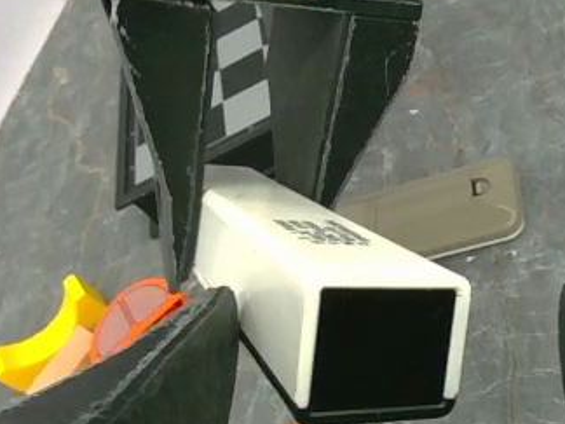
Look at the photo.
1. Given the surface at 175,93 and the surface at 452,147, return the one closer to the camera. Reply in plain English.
The surface at 175,93 is closer.
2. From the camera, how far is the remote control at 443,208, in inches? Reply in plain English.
It's roughly 15.4 inches from the lens.
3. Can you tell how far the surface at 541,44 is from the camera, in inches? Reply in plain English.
Depth: 17.7 inches.
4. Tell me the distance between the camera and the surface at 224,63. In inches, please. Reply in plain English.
Its depth is about 21.6 inches.
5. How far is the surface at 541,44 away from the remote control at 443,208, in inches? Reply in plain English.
roughly 5.5 inches
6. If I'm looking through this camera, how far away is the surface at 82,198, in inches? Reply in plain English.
24.1 inches from the camera.
